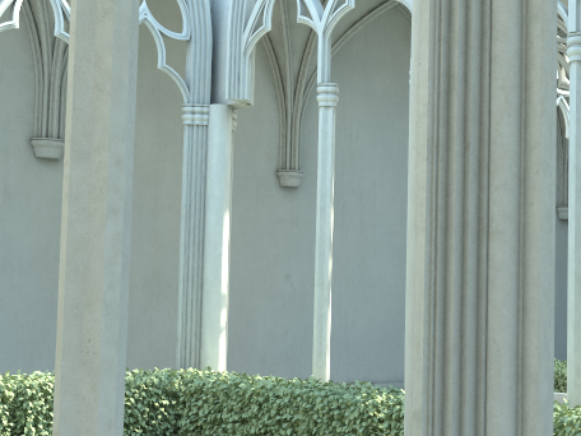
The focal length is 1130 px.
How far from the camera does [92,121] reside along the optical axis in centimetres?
321

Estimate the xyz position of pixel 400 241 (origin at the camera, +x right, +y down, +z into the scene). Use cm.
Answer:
(213, 45, 2170)

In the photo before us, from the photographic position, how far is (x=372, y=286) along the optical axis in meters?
21.2

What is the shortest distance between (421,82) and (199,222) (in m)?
9.60

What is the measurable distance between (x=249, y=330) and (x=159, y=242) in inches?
90.7

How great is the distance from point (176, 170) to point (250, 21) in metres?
5.72

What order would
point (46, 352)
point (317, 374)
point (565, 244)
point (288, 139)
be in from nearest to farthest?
point (317, 374)
point (46, 352)
point (288, 139)
point (565, 244)

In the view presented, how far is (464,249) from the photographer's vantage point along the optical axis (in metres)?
4.07

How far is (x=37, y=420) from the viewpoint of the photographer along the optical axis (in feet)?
36.7

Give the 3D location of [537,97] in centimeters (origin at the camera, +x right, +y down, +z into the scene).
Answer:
(90, -44, 409)

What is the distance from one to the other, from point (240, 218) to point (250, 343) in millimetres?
2130

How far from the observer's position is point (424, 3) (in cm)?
415

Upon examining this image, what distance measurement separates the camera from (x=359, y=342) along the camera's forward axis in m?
20.9

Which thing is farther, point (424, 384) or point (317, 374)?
point (317, 374)

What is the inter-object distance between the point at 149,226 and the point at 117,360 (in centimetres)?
1506

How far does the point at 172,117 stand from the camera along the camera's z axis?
1854 cm

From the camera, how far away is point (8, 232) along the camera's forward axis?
16668 millimetres

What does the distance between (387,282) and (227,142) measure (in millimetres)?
8498

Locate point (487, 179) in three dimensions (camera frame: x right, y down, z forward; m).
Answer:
(0.72, -0.14, 4.09)

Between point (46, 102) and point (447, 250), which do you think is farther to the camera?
point (46, 102)

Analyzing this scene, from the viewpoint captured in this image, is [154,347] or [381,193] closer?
[154,347]

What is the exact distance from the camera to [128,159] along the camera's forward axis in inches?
129

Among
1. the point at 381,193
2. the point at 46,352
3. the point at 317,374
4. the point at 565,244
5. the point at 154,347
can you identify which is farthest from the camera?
the point at 565,244
